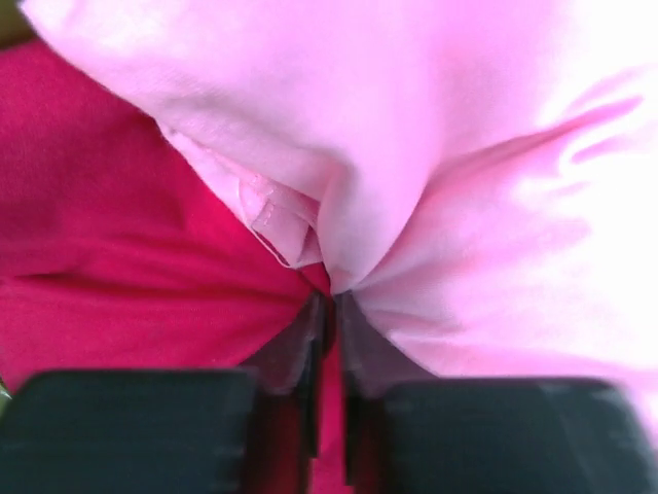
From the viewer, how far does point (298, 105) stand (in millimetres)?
90

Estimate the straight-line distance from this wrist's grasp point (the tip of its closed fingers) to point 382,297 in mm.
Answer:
26

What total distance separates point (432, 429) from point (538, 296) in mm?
115

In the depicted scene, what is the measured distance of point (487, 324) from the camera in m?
0.130

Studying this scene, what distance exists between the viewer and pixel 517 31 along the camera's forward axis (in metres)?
0.099

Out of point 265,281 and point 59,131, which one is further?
point 265,281

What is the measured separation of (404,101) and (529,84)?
33mm

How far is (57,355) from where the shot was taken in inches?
5.40

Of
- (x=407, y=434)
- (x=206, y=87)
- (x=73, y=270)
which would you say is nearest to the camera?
(x=407, y=434)

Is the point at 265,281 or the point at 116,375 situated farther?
the point at 265,281

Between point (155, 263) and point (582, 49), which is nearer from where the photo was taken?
point (582, 49)

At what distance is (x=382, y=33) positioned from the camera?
94 mm

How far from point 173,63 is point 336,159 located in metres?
0.041

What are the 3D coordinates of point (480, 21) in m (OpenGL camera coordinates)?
(0.036, 0.056, -0.099)

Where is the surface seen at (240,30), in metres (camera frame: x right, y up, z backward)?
(-0.019, 0.043, -0.080)

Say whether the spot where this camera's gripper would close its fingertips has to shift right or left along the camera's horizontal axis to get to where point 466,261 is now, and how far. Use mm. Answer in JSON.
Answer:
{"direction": "right", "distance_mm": 42}

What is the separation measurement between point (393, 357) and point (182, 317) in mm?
82

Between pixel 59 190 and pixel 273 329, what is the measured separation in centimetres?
7.6

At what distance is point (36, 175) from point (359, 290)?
0.323 feet

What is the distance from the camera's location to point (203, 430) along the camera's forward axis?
0.102 feet

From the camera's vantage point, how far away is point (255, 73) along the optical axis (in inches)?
3.31

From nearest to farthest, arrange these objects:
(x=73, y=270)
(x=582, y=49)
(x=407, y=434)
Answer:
1. (x=407, y=434)
2. (x=582, y=49)
3. (x=73, y=270)

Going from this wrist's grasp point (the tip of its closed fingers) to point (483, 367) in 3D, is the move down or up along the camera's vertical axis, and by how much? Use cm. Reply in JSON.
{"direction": "down", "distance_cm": 2.2}

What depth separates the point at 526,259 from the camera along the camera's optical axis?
0.124 m

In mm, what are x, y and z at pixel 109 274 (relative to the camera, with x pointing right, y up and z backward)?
(-72, -8, -128)

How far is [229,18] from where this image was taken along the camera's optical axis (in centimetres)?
7.8

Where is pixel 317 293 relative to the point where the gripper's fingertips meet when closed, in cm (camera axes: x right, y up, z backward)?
(-0.4, 0.3, 1.4)
